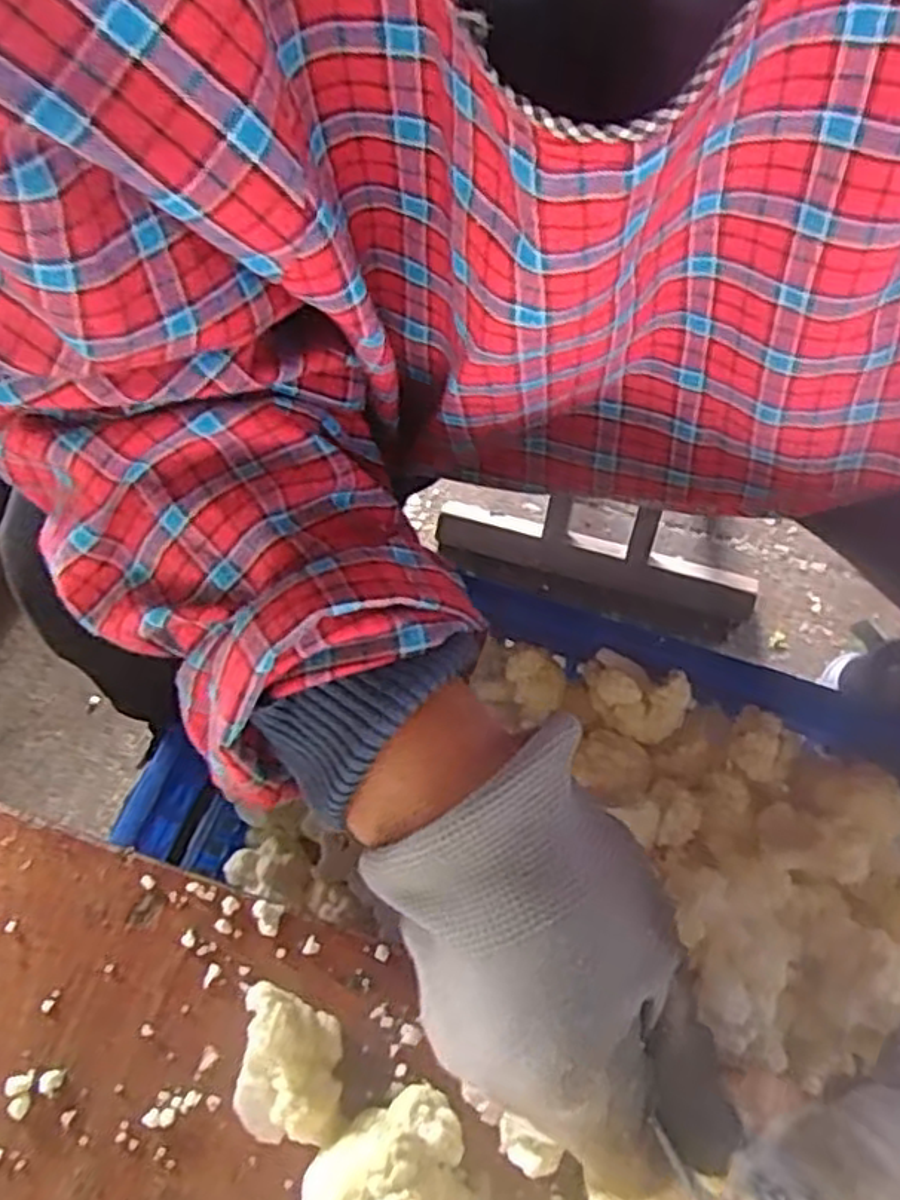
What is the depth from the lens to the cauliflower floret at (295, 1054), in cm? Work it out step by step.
Opposite edges: (273, 983), (273, 1144)
Real span parallel to the image plane ≈ 5.8 cm
Span in the image = 1144 - 983 = 161 px
Focal length ≈ 870 px
Depth = focal length · real span / span in the image = 870 · 5.8 / 161 = 31.3 cm
